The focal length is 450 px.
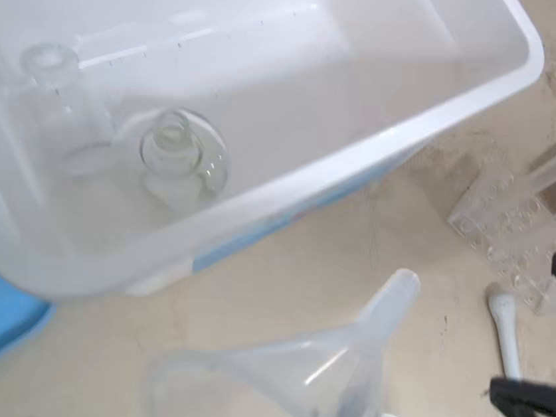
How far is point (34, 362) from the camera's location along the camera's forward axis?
0.34m

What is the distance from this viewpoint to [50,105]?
0.40 m

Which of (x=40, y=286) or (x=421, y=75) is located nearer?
(x=40, y=286)

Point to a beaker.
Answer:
[60,105]

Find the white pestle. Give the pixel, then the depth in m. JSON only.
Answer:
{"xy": [505, 333], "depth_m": 0.376}

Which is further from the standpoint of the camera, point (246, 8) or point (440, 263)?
point (246, 8)

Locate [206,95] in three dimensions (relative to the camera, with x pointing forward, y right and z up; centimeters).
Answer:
(42.0, -5.8, 9.3)

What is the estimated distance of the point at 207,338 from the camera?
35.6 cm

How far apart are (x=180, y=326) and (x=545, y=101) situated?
0.47 metres

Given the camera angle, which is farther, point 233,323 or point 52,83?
point 52,83

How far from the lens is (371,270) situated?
0.39m

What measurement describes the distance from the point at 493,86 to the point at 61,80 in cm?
33.3

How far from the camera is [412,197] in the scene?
0.42 meters

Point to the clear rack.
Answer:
[510,230]

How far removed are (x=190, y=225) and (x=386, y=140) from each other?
0.347ft

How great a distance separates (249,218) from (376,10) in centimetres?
27.9

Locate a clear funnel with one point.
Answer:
[274, 402]

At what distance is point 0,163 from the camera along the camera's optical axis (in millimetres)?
223

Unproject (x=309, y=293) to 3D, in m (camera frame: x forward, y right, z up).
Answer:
(0.377, 0.029, -0.067)

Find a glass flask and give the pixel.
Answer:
(178, 153)

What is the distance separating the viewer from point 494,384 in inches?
6.98

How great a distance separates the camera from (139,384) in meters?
0.34
